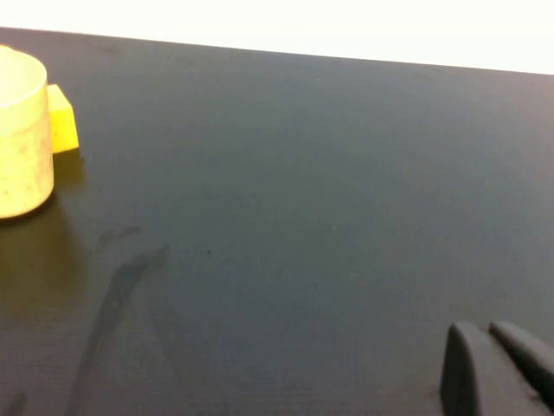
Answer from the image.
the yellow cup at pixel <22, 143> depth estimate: 31.8 centimetres.
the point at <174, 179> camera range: 38.8 centimetres.
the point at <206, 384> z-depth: 26.8 centimetres.
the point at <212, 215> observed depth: 36.3 centimetres.
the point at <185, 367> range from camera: 27.3 centimetres.
